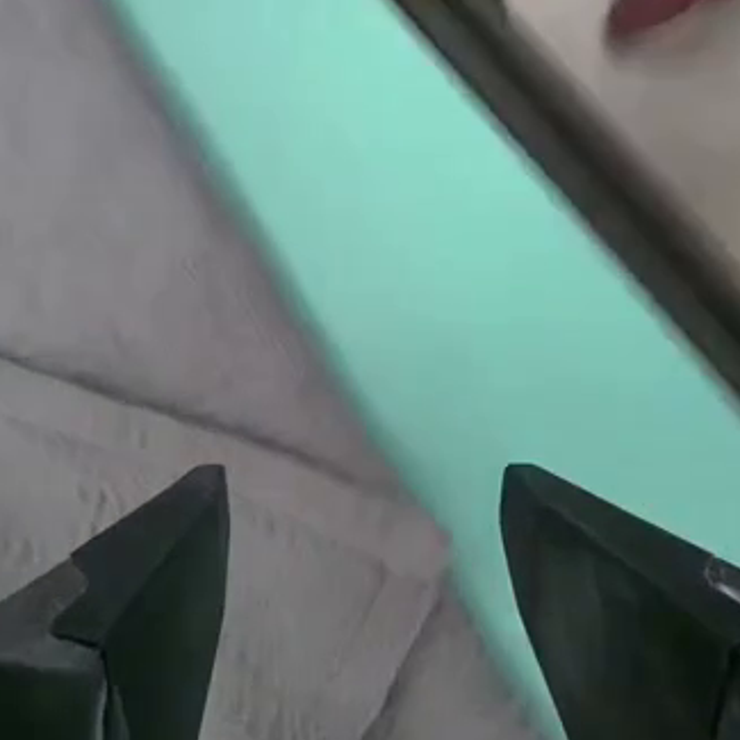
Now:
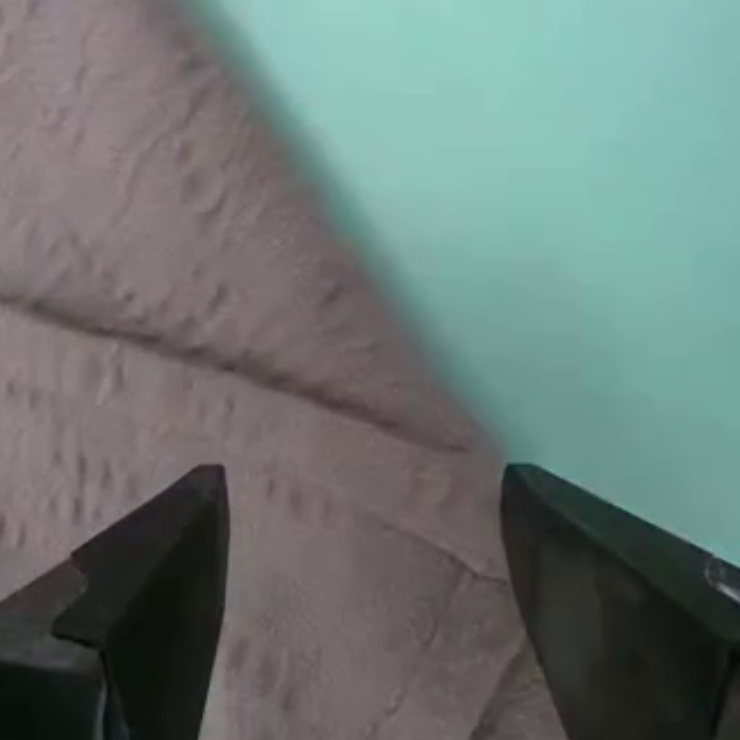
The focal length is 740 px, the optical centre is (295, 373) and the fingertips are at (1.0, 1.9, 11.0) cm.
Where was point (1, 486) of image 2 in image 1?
[31, 514]
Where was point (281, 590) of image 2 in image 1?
[255, 593]
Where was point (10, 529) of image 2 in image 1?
[34, 547]
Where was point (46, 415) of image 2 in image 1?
[78, 461]
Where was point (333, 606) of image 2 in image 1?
[293, 604]
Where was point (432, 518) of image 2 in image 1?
[368, 539]
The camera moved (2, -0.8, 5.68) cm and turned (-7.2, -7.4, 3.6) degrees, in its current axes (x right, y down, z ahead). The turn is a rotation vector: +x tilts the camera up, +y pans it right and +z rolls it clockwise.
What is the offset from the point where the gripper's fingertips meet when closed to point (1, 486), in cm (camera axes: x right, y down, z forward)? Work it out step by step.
Match in image 1: (31, 514)
Lens distortion: small
Corrected for the turn = (31, 514) rotated by (7.2, 7.4, -3.6) degrees = (144, 429)
Disparity in x = 144 − 1 = 143 px
Pixels from centre = 144 − 295 = -151 px
Depth = (focal length × move right − pixels from centre × move ahead) / disparity = (740 × 2 − (-151) × 5.68) / 143 = (1480 − (-857.68)) / 143 = 2337.68 / 143 = 16.3 cm
Right of the camera = (x − centre x) × depth / focal length = (1 − 295) × 16.3 / 740 = -6.5 cm
Down from the camera = (y − centre y) × depth / focal length = (486 − 373) × 16.3 / 740 = 2.5 cm
Offset = (right, down, depth) − fingertips = (-6.5, 2.5, 16.3) − (1.0, 1.9, 11.0) = (-7.5, 0.6, 5.3) cm
Between the fingers? no
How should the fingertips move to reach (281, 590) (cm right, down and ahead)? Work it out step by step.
Match in image 1: (255, 593)
Lens distortion: small
Corrected for the turn = (255, 593) rotated by (7.2, 7.4, -3.6) degrees = (361, 494)
Disparity in y = 494 − 590 = -96 px
Pixels from centre = 494 − 373 = 121 px
Depth = (focal length × move down − pixels from centre × move ahead) / disparity = (740 × (-0.8) − 121 × 5.68) / (-96) = (-592 − 687.28) / (-96) = -1279.28 / (-96) = 13.3 cm
Right of the camera = (x − centre x) × depth / focal length = (281 − 295) × 13.3 / 740 = -0.3 cm
Down from the camera = (y − centre y) × depth / focal length = (590 − 373) × 13.3 / 740 = 3.9 cm
Offset = (right, down, depth) − fingertips = (-0.3, 3.9, 13.3) − (1.0, 1.9, 11.0) = (-1.3, 2.0, 2.3) cm
Between the fingers? no
